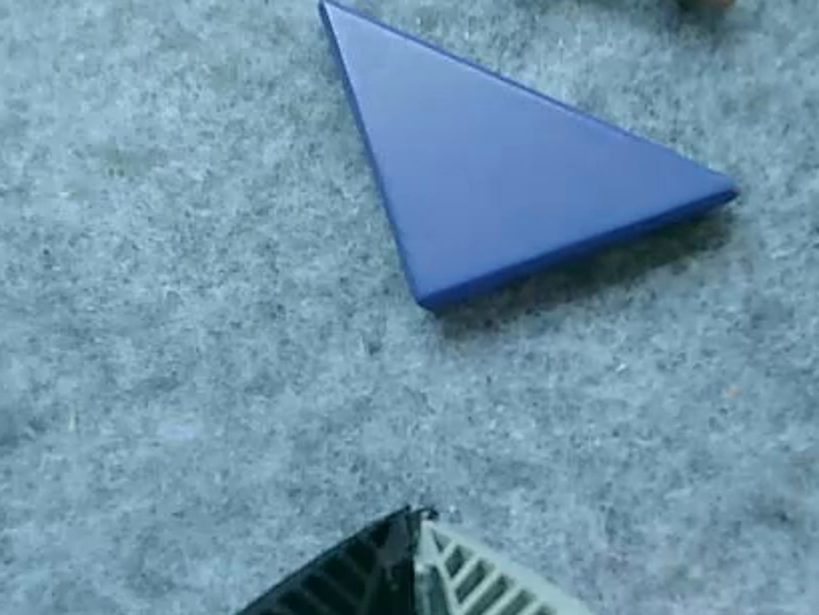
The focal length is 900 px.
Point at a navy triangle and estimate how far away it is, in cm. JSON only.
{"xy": [497, 173], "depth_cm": 12.5}
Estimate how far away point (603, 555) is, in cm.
12.9
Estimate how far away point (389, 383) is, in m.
0.134
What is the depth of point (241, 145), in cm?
13.9
